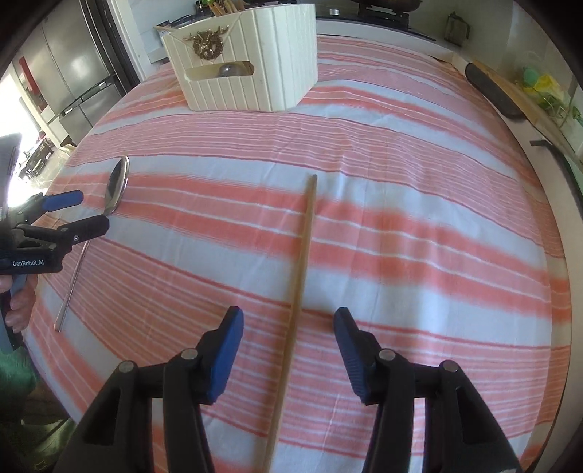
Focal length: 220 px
quick check: point [158, 97] or point [125, 390] closer to cam?
Point [125, 390]
Tell me the distance from the viewpoint to point [197, 239].
15.3 centimetres
distance camera point [135, 214]
17.1 centimetres
Checking: how far is point [160, 233] from my camera right now?
15.8 centimetres
Find the depth of point [115, 143].
23.9 centimetres
